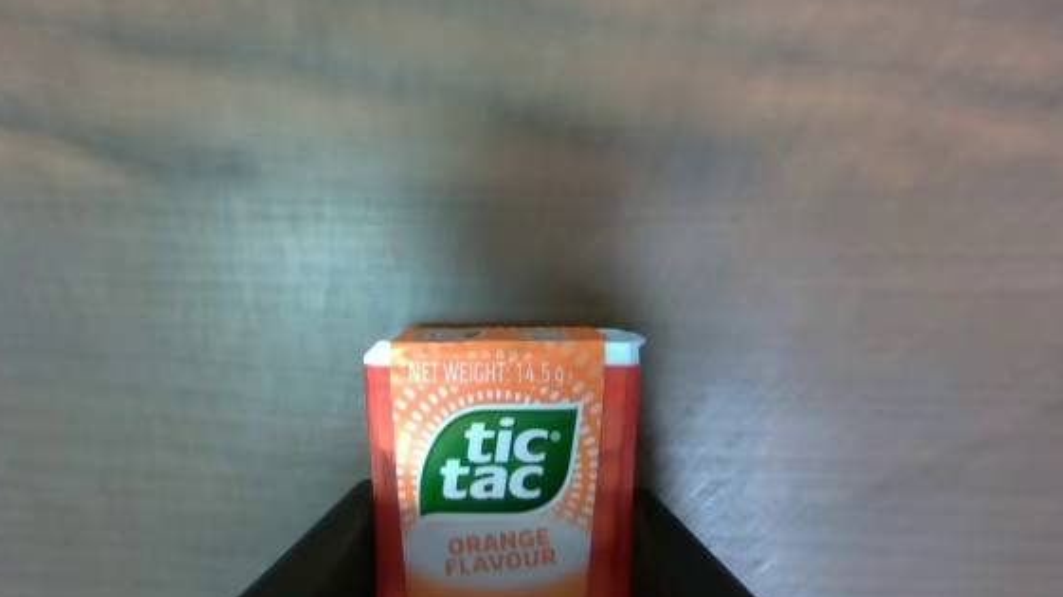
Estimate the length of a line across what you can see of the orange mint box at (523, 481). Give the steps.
True span: about 3.5 cm
Endpoints: (374, 481), (633, 481)
Span in the image = 633 - 374 = 259 px
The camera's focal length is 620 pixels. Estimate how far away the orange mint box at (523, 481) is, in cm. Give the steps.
Depth = focal length * true span / span in the image = 620 * 3.5 / 259 = 8.4 cm
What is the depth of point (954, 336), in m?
0.106
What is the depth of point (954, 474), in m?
0.107
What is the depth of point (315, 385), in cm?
10.8
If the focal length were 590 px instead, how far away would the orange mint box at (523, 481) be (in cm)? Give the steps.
Depth = focal length * true span / span in the image = 590 * 3.5 / 259 = 8.0 cm
